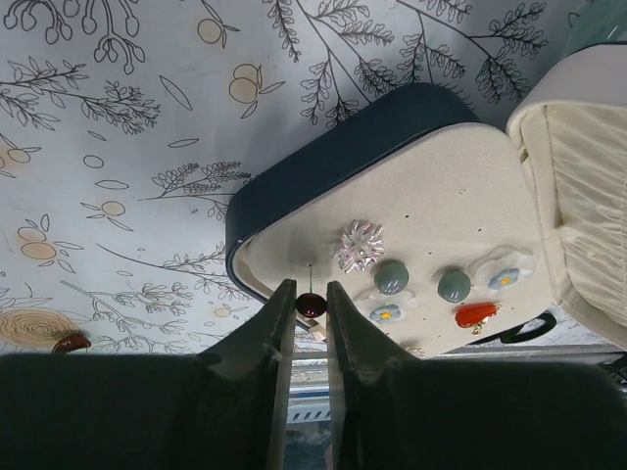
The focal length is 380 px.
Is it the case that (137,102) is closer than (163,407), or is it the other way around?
(163,407)

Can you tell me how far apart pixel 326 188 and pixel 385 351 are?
0.193 feet

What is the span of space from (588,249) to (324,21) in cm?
13.3

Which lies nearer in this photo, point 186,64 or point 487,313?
point 186,64

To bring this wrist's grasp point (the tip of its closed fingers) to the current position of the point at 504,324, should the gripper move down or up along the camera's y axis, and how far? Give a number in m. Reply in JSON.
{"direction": "down", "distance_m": 0.028}

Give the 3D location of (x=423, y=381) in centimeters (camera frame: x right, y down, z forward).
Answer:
(0.9, 1.2, 3.3)

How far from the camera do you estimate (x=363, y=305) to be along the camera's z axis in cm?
17.0

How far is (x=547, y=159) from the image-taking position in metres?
0.128

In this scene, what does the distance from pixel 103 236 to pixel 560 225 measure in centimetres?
19.1

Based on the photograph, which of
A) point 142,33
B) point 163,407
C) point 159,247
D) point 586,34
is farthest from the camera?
point 159,247

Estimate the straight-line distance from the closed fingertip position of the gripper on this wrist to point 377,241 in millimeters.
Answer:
34

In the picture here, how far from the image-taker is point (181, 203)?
15.6 centimetres

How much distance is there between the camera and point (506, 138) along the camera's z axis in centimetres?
11.6

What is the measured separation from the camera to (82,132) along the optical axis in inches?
5.02

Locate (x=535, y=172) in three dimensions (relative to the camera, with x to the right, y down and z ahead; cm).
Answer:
(7.6, -2.3, 13.0)

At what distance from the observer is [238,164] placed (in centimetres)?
14.7

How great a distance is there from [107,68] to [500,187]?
13.2 centimetres

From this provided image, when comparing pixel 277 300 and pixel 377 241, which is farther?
pixel 377 241

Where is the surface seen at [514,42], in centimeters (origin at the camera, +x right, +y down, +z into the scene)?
(6.9, -6.8, 12.9)

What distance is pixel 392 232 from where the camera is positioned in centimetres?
14.0

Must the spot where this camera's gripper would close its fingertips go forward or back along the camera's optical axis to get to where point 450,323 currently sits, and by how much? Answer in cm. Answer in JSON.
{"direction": "forward", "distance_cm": 5.1}

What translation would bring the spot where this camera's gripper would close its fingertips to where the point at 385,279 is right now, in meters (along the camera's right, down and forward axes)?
(0.032, -0.003, 0.004)

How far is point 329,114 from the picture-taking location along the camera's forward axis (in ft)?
0.452

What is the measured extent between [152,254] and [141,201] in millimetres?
32

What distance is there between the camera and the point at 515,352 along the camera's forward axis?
340mm

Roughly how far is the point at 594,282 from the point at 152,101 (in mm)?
199

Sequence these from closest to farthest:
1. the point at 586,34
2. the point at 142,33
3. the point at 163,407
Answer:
the point at 163,407 < the point at 142,33 < the point at 586,34
